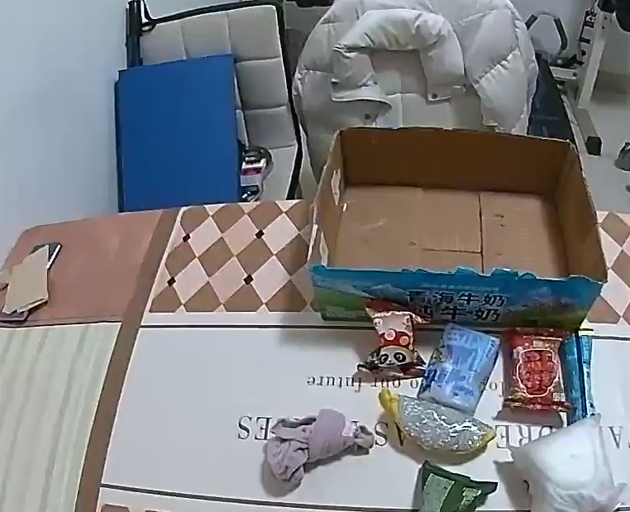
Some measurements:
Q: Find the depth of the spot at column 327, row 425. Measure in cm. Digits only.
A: 49.7
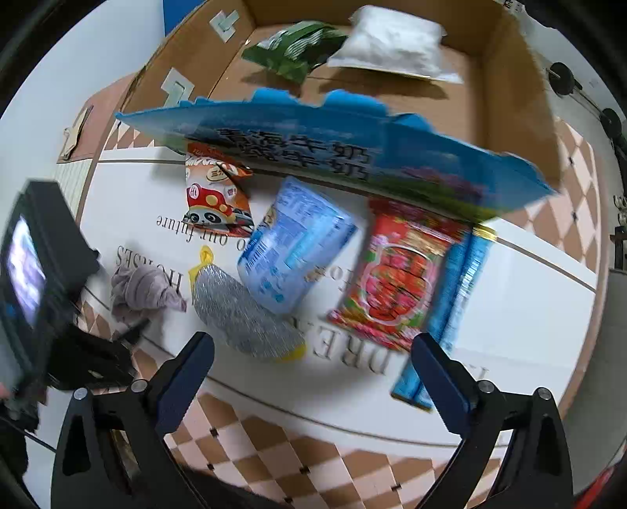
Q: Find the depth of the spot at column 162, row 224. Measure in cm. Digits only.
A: 21.3
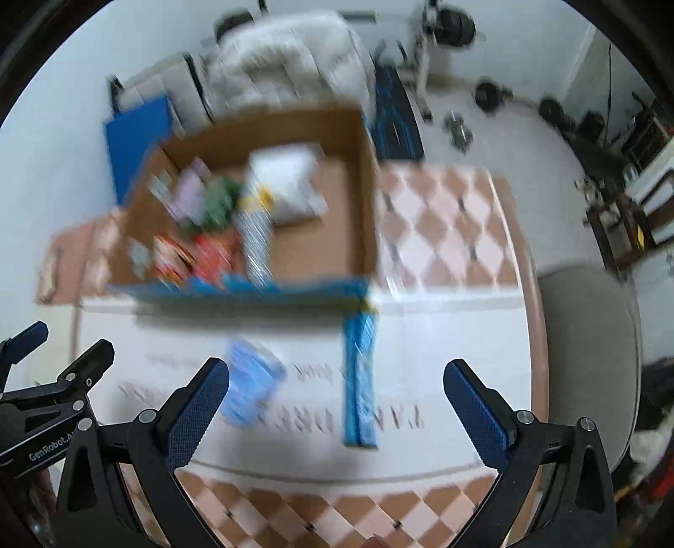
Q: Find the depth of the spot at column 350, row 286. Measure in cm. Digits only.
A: 23.6
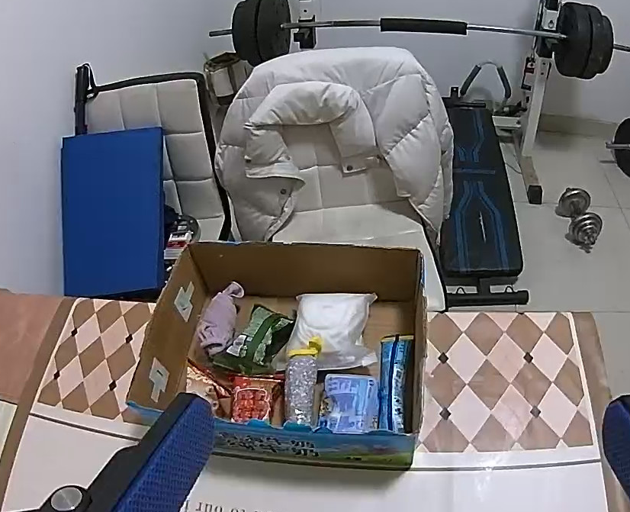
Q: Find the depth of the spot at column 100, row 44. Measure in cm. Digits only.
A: 118.8
